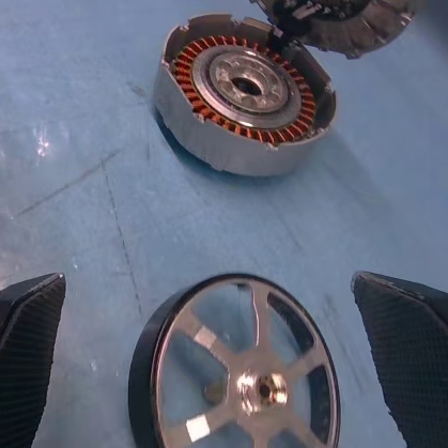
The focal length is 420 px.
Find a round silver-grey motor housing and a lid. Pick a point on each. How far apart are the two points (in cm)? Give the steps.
Round silver-grey motor housing: pixel (248, 106), depth: about 21.3 cm
Lid: pixel (351, 19), depth: about 21.0 cm
Difference in the image plane: about 6.7 cm
Depth difference = 21.3 - 21.0 = 0.3 cm
Distance = sqrt(difference in the image plane^2 + depth difference^2) = sqrt(6.7^2 + 0.3^2) = 6.7 cm
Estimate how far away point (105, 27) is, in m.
0.258
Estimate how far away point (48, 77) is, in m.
0.226
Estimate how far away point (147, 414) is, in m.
0.131
